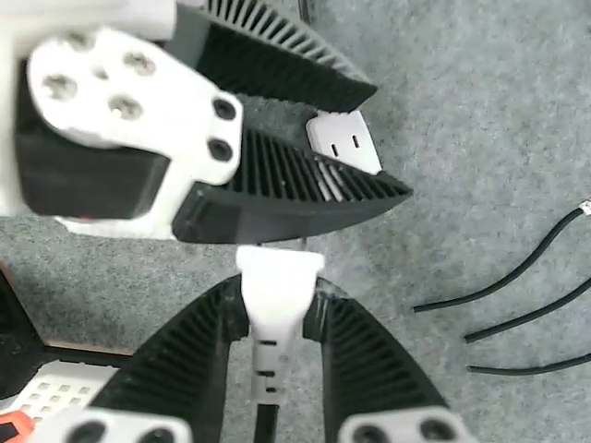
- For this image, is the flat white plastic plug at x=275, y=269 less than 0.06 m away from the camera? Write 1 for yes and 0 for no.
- 0
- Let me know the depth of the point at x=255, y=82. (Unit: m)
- 0.126 m
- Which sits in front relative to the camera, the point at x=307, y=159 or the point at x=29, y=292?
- the point at x=307, y=159
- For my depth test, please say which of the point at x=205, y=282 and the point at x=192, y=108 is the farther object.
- the point at x=205, y=282
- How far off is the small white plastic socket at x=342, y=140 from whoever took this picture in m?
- 0.220 m
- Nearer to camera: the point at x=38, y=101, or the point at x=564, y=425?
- the point at x=38, y=101
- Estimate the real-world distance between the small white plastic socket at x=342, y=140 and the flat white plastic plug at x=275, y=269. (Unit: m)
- 0.122 m
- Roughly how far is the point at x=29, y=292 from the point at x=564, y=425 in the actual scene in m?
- 0.388 m
